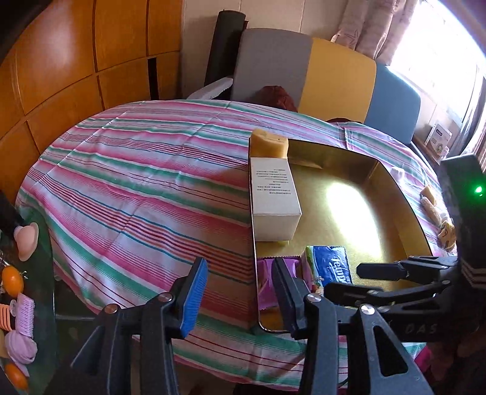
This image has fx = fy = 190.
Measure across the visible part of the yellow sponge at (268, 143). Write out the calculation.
Real span ≈ 5.6 cm
Opposite edges: (249, 143), (288, 144)
Span in pixels = sqrt((288 - 249)^2 + (144 - 143)^2) = 39 px
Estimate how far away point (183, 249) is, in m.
0.208
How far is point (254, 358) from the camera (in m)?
0.141
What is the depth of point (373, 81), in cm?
60.7
